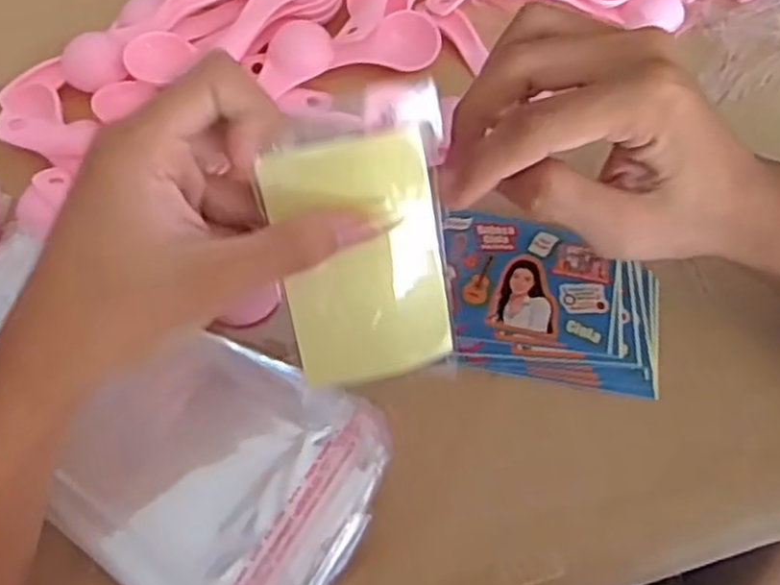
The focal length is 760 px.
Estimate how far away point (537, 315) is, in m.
0.348
